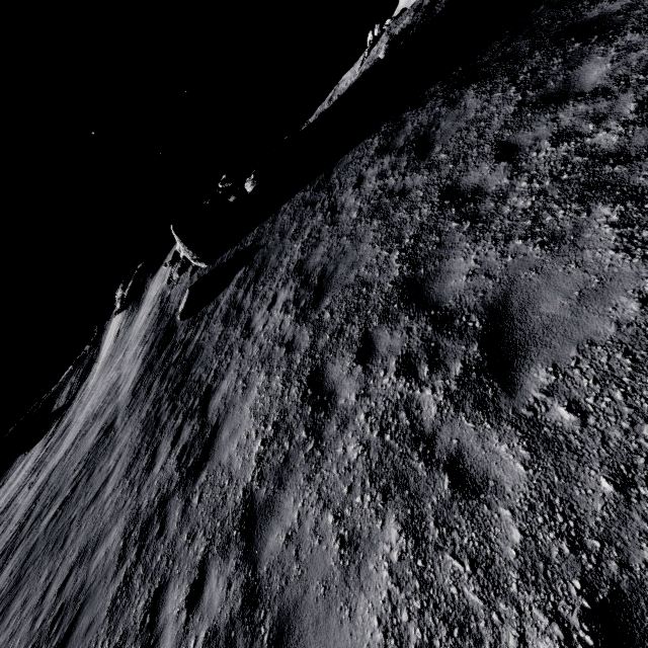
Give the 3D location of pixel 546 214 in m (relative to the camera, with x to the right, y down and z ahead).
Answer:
(2.85, -1.41, 4.15)

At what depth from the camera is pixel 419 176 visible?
6.91m

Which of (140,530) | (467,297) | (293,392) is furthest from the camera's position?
(140,530)

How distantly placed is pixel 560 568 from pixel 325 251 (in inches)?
273

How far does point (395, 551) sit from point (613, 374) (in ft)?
7.98

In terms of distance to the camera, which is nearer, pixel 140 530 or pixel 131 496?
pixel 140 530

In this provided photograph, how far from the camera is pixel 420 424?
11.8 ft

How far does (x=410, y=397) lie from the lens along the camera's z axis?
3930mm

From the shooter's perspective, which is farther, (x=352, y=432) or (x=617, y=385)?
(x=352, y=432)

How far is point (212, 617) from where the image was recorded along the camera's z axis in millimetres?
4066

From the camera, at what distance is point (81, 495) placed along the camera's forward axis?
10602mm

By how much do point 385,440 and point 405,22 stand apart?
26.5 m

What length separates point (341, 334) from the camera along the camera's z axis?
563cm

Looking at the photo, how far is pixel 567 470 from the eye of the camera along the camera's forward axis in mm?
2486

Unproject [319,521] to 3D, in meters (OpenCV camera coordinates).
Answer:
(-0.05, 2.31, 3.79)

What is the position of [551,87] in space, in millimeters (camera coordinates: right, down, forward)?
(3924, -4082, 5594)

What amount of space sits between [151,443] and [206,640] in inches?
244

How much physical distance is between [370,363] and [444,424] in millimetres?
1561

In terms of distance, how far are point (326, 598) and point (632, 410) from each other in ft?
10.4

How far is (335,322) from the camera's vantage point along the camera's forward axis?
596cm

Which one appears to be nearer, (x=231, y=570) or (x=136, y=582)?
(x=231, y=570)

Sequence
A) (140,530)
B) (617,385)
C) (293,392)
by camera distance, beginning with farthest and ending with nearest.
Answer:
(140,530) → (293,392) → (617,385)

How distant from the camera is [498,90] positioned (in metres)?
6.68
